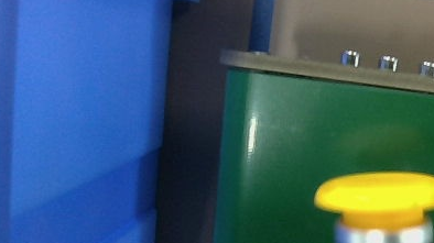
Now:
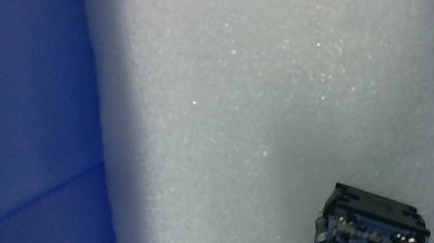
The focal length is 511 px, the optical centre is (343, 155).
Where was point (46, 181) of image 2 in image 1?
out of view
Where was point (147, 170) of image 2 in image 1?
out of view
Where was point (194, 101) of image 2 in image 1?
out of view
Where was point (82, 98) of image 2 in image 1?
out of view
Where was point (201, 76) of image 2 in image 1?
out of view
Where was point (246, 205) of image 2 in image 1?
out of view
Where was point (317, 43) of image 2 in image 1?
out of view
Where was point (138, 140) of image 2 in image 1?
out of view
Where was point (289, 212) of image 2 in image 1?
out of view
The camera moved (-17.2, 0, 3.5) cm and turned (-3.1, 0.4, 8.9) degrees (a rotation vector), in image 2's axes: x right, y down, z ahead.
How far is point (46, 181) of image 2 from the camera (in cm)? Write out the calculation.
In image 1: out of view, so can't triangulate
Estimated depth ≈ 15.9 cm
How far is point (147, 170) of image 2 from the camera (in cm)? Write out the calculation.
In image 1: out of view, so can't triangulate
Estimated depth ≈ 18.9 cm
